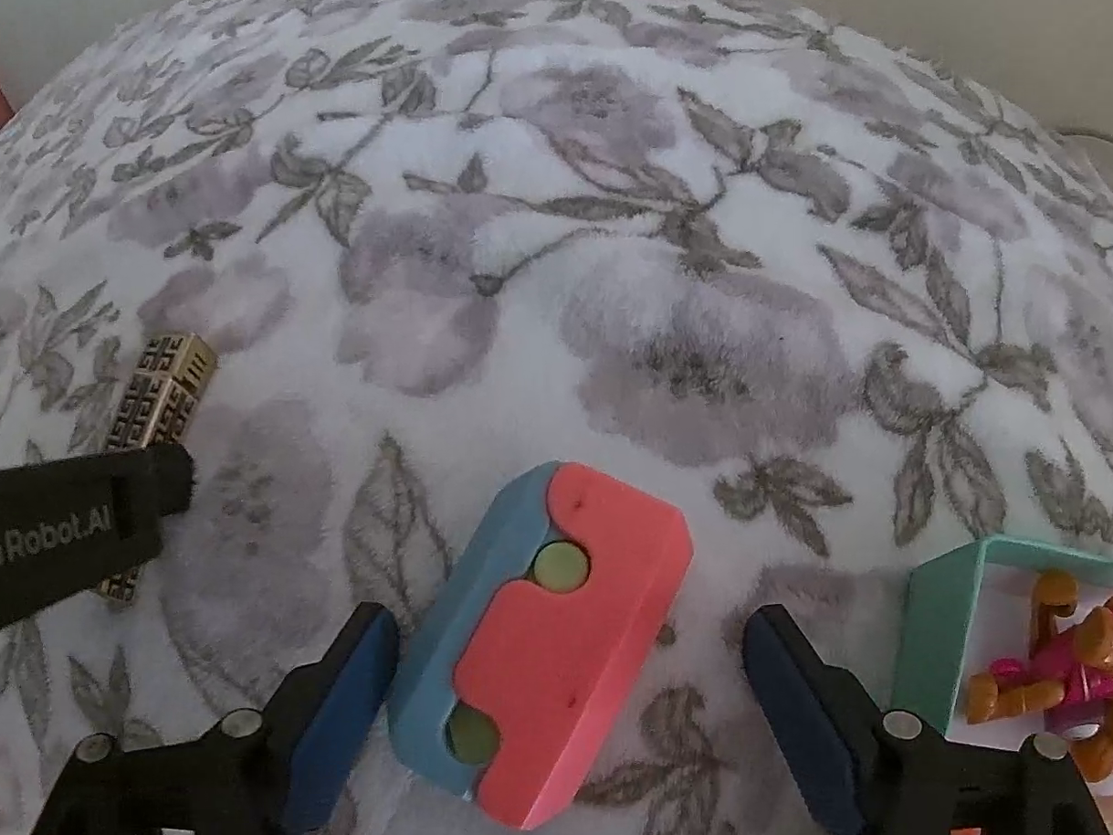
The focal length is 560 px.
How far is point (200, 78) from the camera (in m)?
0.234
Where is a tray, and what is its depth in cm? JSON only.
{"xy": [934, 599], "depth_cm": 10.1}
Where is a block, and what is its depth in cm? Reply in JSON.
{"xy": [546, 647], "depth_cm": 9.9}
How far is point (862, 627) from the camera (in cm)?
11.6
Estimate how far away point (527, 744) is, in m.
0.092
